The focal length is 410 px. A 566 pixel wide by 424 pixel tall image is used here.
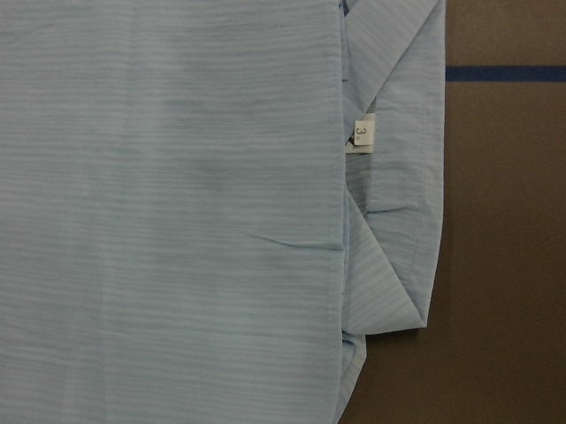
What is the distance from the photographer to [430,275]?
9.16 inches

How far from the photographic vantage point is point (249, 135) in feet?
0.872

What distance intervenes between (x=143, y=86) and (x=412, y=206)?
196 millimetres

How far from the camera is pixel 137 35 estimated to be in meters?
0.286

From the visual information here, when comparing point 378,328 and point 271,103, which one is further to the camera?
point 271,103

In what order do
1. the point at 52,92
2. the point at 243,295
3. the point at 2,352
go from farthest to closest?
the point at 52,92 → the point at 2,352 → the point at 243,295

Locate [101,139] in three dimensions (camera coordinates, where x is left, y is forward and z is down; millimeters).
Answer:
(127, 283, -50)

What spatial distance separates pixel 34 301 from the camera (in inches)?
10.91

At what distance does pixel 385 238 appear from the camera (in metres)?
0.242

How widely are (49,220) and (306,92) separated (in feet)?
0.641

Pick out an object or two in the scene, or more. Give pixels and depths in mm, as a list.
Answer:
- size tag [361, 133]: 253 mm

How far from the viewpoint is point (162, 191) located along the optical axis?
27.1 cm

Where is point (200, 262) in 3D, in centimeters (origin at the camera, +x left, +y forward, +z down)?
(5.4, 26.1, 3.3)

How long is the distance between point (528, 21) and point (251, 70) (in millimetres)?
171

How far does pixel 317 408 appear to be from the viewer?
23.7cm

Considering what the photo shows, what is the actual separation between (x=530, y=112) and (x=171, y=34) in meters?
0.234

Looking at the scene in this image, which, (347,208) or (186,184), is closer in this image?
(347,208)

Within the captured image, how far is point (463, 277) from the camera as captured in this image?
0.767ft
